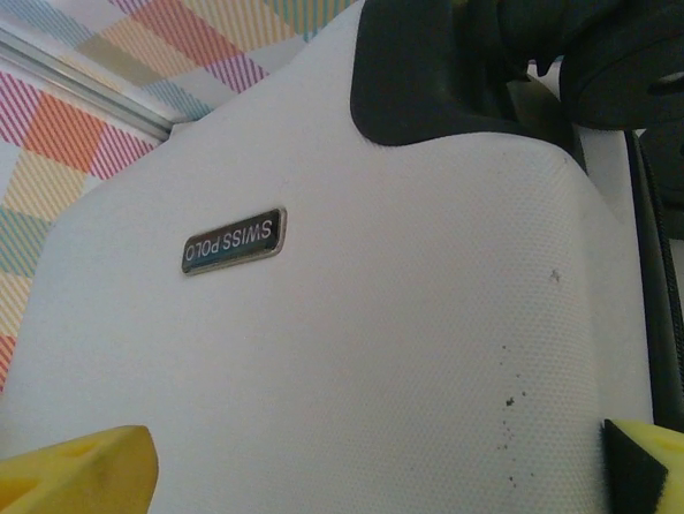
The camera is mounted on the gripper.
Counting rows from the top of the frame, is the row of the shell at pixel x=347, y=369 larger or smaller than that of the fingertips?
The row number is smaller for the shell at pixel x=347, y=369.
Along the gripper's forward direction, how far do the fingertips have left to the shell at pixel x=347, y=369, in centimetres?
I'd say 2.6 cm.
